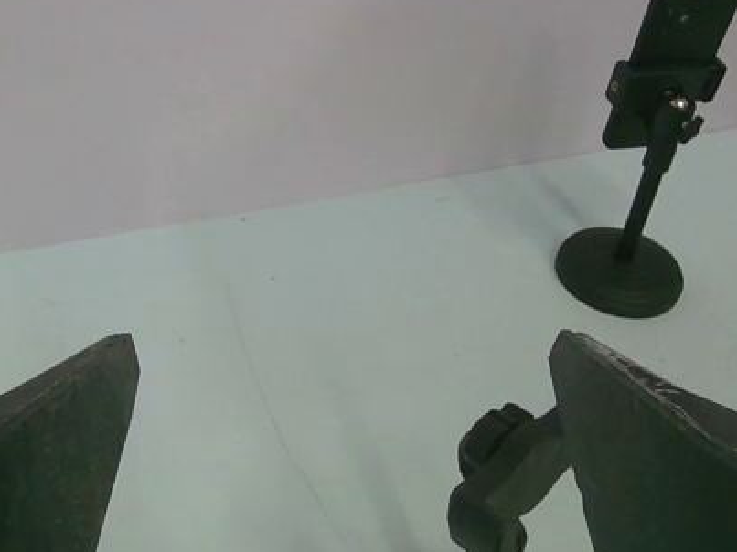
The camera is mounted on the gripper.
Given the point at (52, 258) and the point at (558, 94), the farther one from the lens is the point at (558, 94).
From the lens, the point at (139, 170) is about 0.64 metres away.
The point at (558, 94) and the point at (392, 498) are 0.47 metres apart.
Depth comparison of the point at (392, 498) and the point at (509, 130): the farther is the point at (509, 130).
Comparing the point at (53, 430) with the point at (553, 271), the nearer to the camera is the point at (53, 430).
The point at (509, 130) and the point at (53, 430) are 0.71 metres apart.
The Euclidean distance from the point at (139, 170) to the point at (553, 271) measures 0.39 metres.
